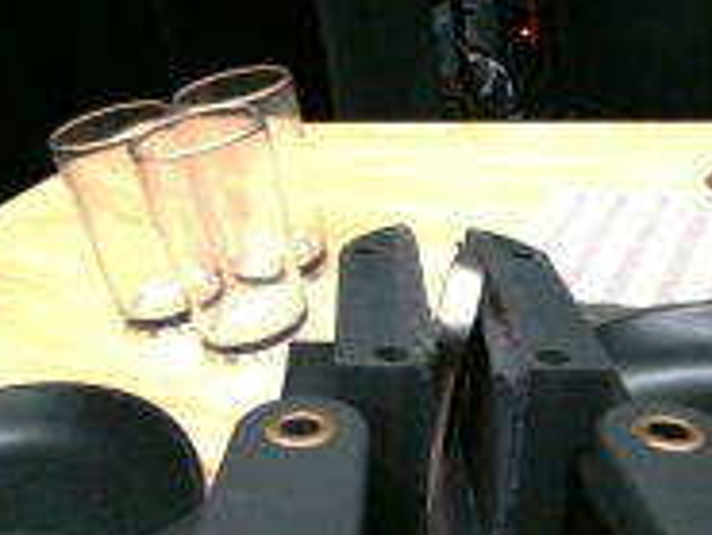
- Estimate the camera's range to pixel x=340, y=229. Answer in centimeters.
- 51.4 cm
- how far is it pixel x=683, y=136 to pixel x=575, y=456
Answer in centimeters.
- 49.5 cm
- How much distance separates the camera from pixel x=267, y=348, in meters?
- 0.399 m
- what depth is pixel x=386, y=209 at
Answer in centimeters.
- 52.2 cm
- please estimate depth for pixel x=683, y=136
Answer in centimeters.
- 52.7 cm
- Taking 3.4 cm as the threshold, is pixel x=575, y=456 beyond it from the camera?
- Yes
